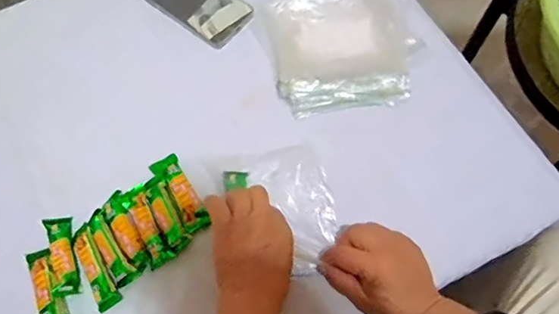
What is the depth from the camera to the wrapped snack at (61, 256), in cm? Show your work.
Edge pixels: (56, 218), (70, 294)
Real span across the line of sight ≈ 8.4 cm
Span in the image = √((70 − 56)² + (294 − 218)²) = 77 px
Focal length ≈ 480 px
Distance from the camera = focal length × real span / span in the image = 480 × 8.4 / 77 = 52.4 cm
